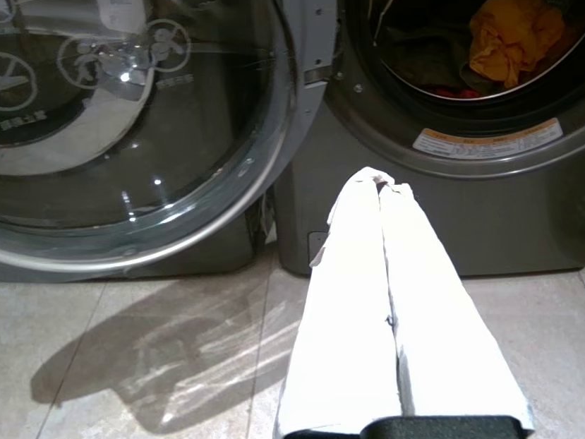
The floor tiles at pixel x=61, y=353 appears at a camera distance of 85 centimetres.
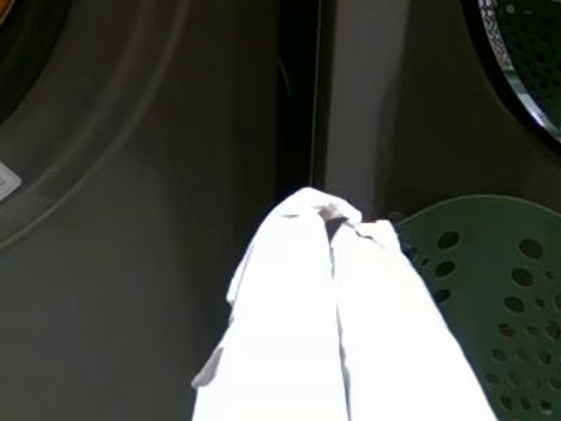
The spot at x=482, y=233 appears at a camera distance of 73 centimetres.
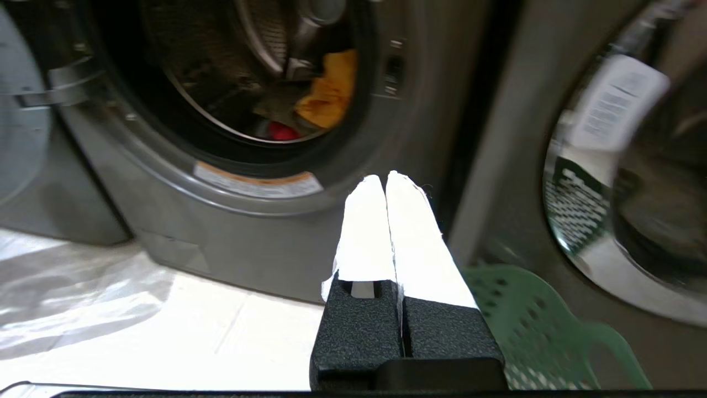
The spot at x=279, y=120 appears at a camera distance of 79 centimetres.
